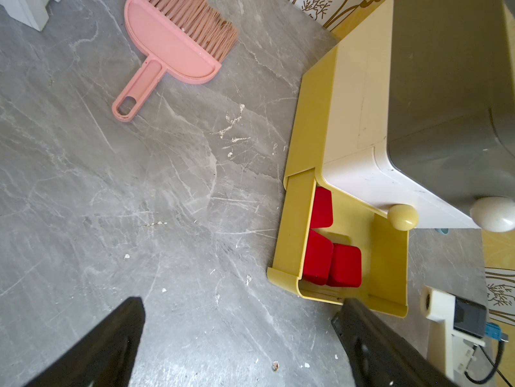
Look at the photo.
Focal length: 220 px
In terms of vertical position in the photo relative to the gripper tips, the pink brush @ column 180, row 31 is further up.
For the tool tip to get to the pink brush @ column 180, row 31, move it 7.2 cm left, 12.8 cm up and 25.4 cm forward.
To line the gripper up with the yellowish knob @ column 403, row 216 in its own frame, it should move 18.1 cm right and 4.7 cm down.
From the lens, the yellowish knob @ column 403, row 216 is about 23.8 cm away.
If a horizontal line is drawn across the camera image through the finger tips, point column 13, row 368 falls below it.
